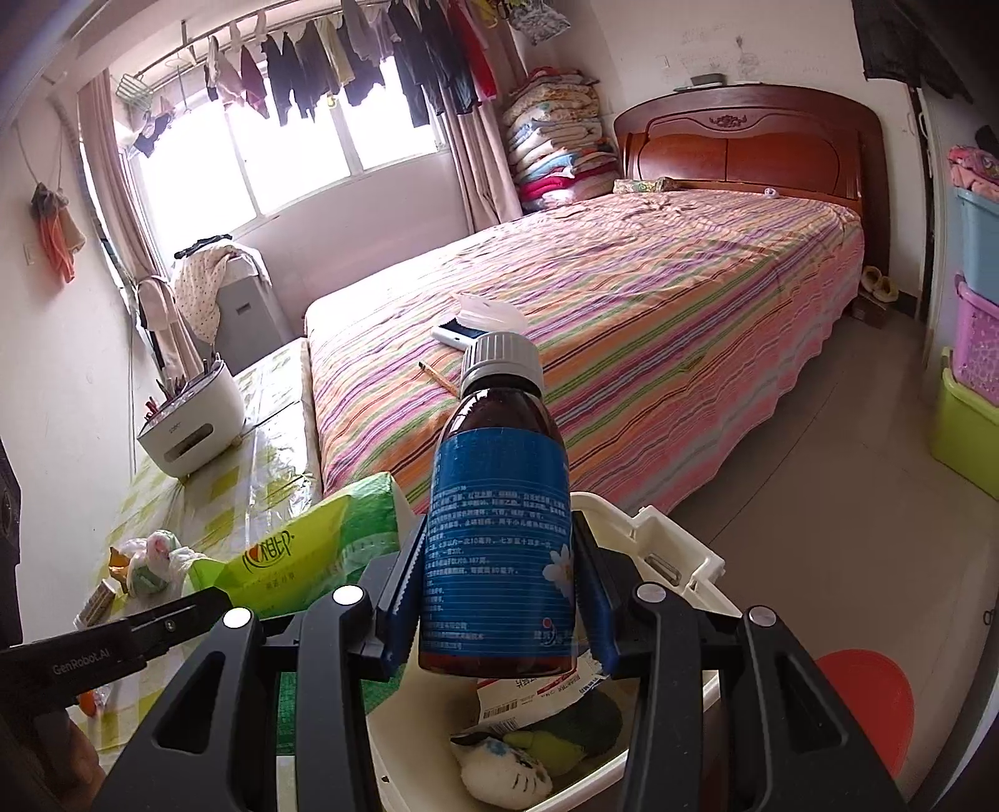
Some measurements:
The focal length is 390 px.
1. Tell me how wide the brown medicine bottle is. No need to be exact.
about 4cm
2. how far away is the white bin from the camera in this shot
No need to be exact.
about 20cm
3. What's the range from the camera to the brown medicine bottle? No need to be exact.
about 8cm
